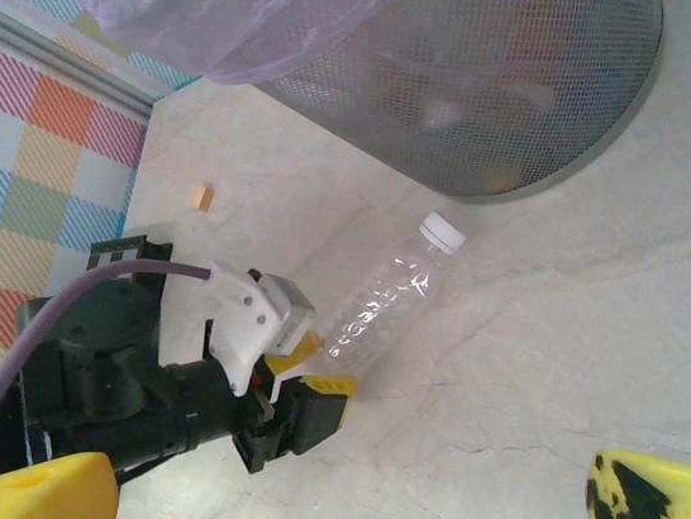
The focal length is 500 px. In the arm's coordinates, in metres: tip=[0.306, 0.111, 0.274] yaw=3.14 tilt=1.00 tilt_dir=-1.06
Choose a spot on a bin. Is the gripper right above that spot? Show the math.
Bin: pixel (487, 86)
Spot straight below the gripper: (628, 474)
Offset right in the image ≈ -0.003 m
Offset up in the image ≈ 0.185 m
Image right, in the arm's axes = (cos(yaw), sin(yaw)) = (cos(3.14), sin(3.14)) = (-1.000, 0.002)
Image up, in the arm's axes = (-sin(yaw), cos(yaw)) = (-0.002, -1.000)
Move = offset right × image right + offset up × image up = -0.003 × (-1.000, 0.002) + 0.185 × (-0.002, -1.000) = (0.003, -0.185) m
New position = tip + move = (0.306, 0.111) + (0.003, -0.185) = (0.309, -0.074) m
Length of the move = √(0.003² + (-0.185)²) = 0.185 m
Lined up (within 0.02 m)? 0.185 ≥ 0.02, so no
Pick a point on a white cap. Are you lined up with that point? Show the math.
White cap: pixel (441, 232)
Spot straight below the gripper: (628, 474)
Offset right in the image ≈ -0.097 m
Offset up in the image ≈ 0.184 m
Image right, in the arm's axes = (cos(yaw), sin(yaw)) = (cos(3.14), sin(3.14)) = (-1.000, 0.002)
Image up, in the arm's axes = (-sin(yaw), cos(yaw)) = (-0.002, -1.000)
Move = offset right × image right + offset up × image up = -0.097 × (-1.000, 0.002) + 0.184 × (-0.002, -1.000) = (0.097, -0.184) m
New position = tip + move = (0.306, 0.111) + (0.097, -0.184) = (0.403, -0.073) m
Length of the move = √(0.097² + (-0.184)²) = 0.208 m
Lined up (within 0.02 m)? 0.208 ≥ 0.02, so no
